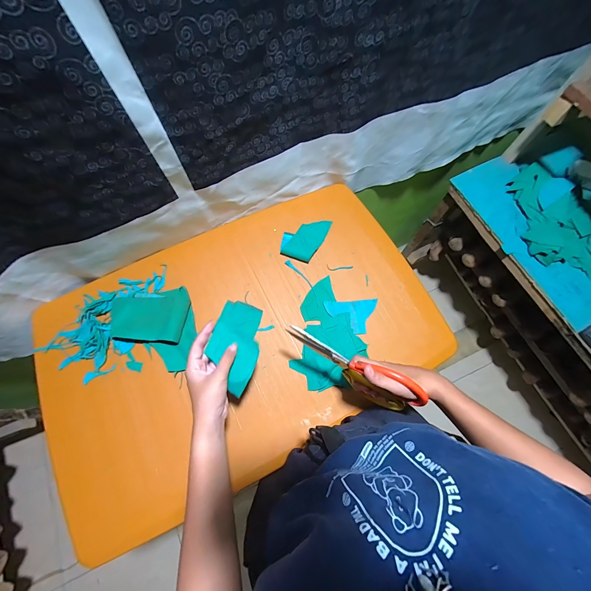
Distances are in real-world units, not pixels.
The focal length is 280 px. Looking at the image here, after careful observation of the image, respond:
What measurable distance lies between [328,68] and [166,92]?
9.27 inches

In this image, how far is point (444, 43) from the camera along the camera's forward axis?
44.6 centimetres

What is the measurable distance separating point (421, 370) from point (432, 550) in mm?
232

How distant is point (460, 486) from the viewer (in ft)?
0.642

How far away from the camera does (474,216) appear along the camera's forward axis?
2.566 feet

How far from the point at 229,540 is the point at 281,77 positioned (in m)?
0.589

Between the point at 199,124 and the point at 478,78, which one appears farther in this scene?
the point at 478,78

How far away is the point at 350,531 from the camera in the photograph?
197 millimetres

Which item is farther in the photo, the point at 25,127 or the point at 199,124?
the point at 199,124

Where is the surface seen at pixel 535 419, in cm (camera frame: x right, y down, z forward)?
(99.9, 51.8, 115.8)

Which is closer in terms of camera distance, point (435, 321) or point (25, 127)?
point (25, 127)

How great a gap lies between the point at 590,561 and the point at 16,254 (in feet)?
2.317

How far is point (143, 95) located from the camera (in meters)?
0.321

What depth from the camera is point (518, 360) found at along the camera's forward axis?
1.038 metres

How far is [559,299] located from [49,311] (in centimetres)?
115.2

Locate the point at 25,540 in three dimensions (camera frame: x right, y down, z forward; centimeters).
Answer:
(-96.5, 87.6, 99.4)

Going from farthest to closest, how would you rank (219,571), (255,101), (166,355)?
1. (166,355)
2. (255,101)
3. (219,571)

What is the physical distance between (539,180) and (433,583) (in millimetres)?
910

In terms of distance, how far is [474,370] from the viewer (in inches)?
48.50

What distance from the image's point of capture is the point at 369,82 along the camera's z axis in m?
0.448

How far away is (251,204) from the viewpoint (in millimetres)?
608

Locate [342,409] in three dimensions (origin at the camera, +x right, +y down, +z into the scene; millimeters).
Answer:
(84, 206, 501)

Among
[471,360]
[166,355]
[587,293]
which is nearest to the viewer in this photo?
[166,355]
